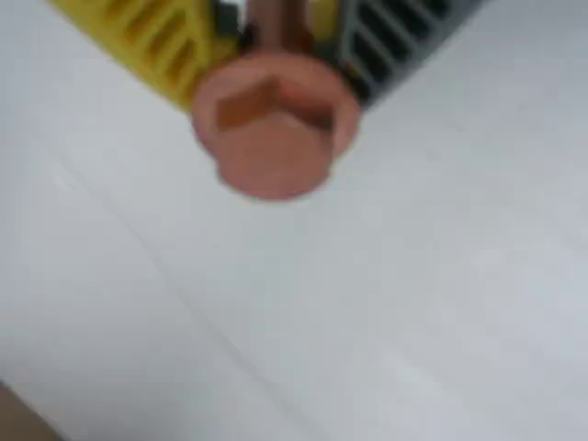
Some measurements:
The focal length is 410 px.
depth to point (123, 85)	11 inches.
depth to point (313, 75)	3 inches.
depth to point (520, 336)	13 inches.
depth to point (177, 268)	11 inches.
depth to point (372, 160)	12 inches.
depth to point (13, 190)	11 inches.
